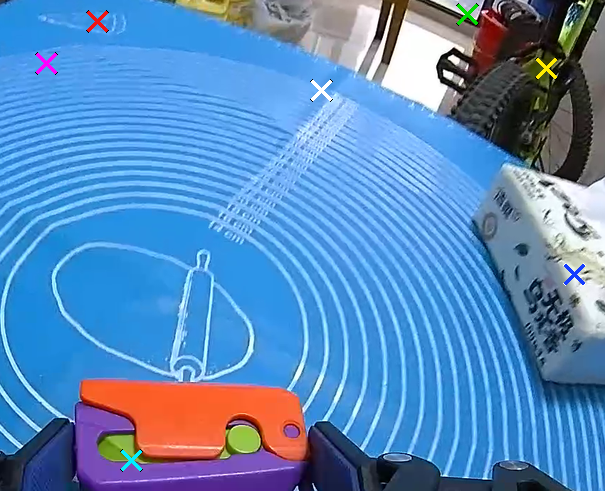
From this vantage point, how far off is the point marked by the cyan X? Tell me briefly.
That's 11.6 centimeters.
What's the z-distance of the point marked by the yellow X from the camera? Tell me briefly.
The depth is 80.6 centimeters.
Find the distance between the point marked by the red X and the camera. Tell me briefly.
Estimated at 44.7 centimeters.
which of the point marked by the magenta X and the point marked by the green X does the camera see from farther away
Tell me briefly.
The point marked by the green X is the more distant one.
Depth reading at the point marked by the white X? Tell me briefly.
44.0 centimeters.
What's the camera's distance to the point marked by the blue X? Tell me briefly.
I'd say 26.4 centimeters.
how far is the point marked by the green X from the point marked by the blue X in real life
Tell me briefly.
Just about 294.0 centimeters.
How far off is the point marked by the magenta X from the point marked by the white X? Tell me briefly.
My estimate is 22.5 centimeters.
